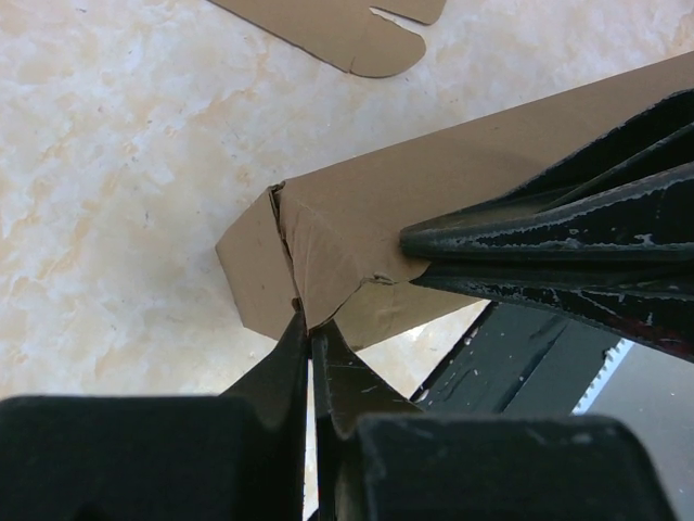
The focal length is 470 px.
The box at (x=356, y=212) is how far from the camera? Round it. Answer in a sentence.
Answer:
The camera is 5 inches from the box at (x=356, y=212).
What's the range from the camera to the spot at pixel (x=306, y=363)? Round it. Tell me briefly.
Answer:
Around 4 inches.
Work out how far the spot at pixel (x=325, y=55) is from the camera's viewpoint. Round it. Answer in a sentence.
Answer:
I'd say 14 inches.
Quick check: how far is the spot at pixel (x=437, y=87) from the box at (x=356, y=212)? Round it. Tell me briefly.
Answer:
roughly 12 inches
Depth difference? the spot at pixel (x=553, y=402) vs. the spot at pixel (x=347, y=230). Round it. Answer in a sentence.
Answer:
Depth difference is 11 inches.
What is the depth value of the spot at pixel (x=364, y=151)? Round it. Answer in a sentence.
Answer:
It's roughly 14 inches from the lens.
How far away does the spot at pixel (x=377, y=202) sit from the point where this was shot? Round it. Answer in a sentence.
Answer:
It's about 6 inches away.
